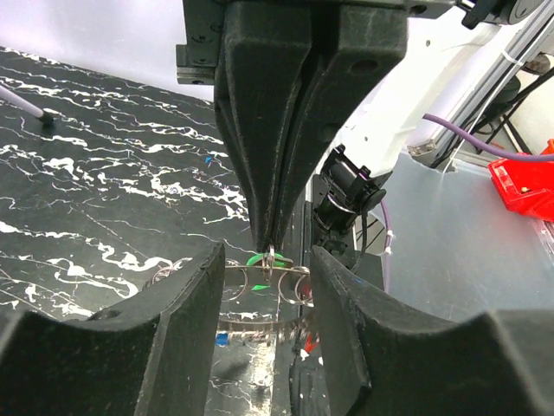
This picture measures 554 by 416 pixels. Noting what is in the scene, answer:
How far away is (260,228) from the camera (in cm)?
16.4

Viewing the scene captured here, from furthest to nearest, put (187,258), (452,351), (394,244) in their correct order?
(394,244) → (187,258) → (452,351)

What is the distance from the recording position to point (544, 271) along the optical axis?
62.7 centimetres

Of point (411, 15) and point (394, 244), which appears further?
point (394, 244)

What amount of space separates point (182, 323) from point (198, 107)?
2.141ft

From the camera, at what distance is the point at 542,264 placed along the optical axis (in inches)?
25.12

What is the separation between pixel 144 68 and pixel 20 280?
0.474m

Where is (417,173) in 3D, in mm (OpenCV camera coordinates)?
(315, -79, 724)

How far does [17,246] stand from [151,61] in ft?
1.427

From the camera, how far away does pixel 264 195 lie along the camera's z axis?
5.84 inches

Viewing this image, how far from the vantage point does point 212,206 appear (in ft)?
1.714

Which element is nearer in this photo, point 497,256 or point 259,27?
point 259,27

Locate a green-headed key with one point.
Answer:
[253,258]

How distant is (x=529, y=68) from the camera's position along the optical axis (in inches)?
57.24

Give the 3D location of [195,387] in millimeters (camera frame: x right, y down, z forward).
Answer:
(-19, 45, 86)

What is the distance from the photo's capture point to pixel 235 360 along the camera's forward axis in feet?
1.272

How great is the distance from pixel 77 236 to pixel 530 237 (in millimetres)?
821

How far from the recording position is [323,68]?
0.322ft
